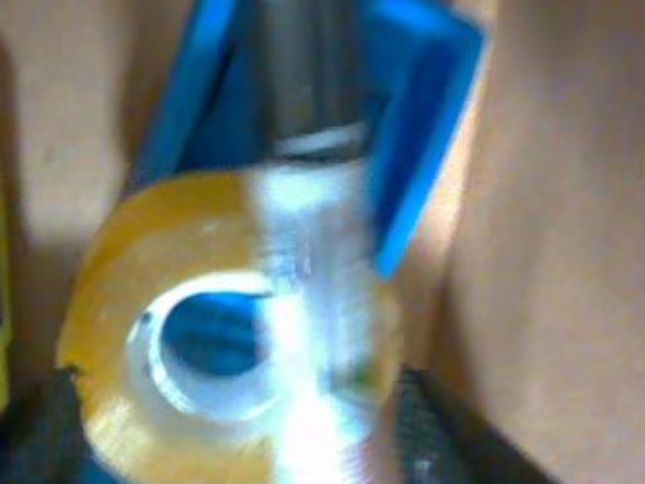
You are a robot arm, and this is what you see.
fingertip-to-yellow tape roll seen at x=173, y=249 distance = 1.0 in.
